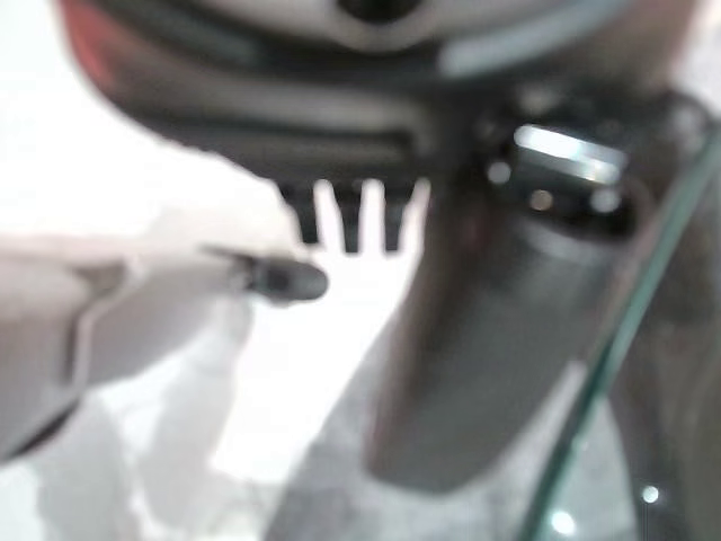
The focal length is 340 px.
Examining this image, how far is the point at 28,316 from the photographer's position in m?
0.14

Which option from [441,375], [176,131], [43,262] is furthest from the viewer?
[43,262]

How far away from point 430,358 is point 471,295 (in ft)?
0.07

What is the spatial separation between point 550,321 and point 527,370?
1.7 centimetres

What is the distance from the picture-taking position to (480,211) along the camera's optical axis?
6.1 cm

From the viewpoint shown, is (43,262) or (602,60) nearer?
(602,60)

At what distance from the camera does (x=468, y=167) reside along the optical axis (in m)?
0.06

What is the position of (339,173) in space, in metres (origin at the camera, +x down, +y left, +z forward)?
(-0.024, 0.008, 0.073)

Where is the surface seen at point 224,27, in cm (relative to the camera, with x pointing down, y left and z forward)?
(-3.2, 1.9, 4.2)

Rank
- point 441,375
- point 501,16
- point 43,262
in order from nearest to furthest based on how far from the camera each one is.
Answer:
point 501,16
point 441,375
point 43,262

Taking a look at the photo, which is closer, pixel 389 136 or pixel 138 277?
pixel 389 136

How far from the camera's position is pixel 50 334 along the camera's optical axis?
0.14m

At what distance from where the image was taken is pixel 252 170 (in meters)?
0.07

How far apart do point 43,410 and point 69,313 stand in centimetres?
4.3

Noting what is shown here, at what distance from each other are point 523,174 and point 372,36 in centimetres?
3.2

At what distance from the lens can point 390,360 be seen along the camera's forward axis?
0.10 m

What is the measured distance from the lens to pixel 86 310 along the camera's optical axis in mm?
163

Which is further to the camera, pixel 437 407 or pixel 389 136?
pixel 437 407

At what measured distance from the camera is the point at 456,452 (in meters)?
0.10

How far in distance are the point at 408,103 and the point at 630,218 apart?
0.125ft

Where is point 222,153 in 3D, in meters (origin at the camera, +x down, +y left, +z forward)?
(-0.025, 0.030, 0.067)

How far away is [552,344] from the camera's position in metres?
0.07
